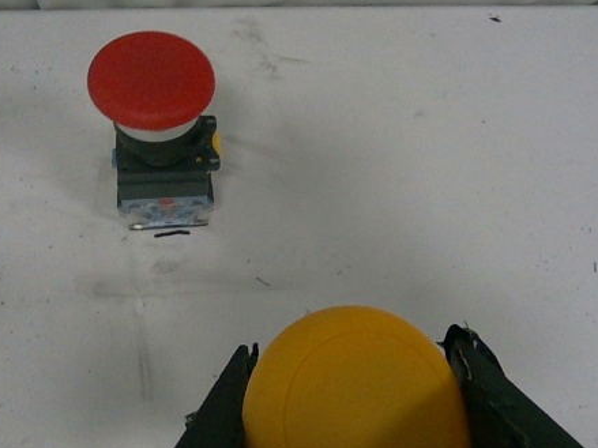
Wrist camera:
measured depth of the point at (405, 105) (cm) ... 28
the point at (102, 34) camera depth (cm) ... 27
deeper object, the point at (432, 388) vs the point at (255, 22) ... point at (255, 22)
